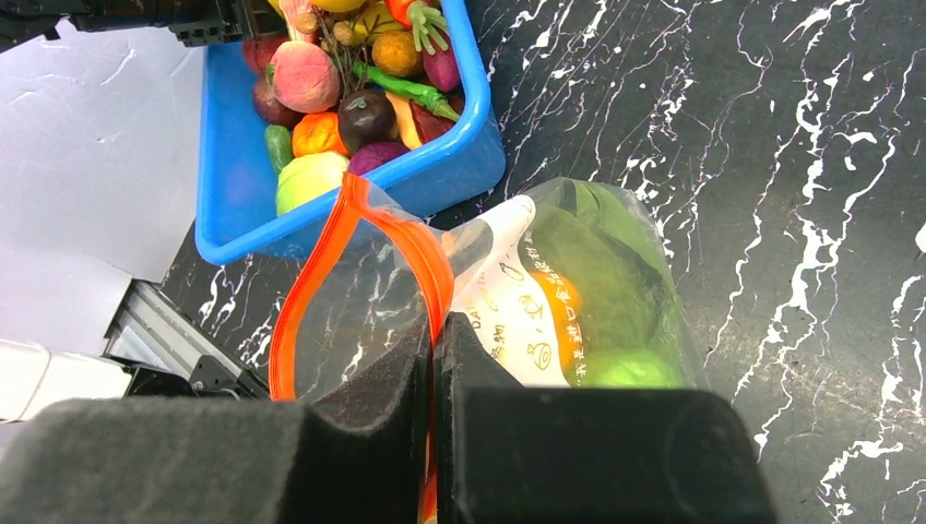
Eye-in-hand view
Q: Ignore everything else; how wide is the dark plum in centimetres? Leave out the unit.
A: 5.5
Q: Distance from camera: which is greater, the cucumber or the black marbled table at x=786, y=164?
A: cucumber
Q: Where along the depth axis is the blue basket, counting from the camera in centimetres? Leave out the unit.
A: 48.1
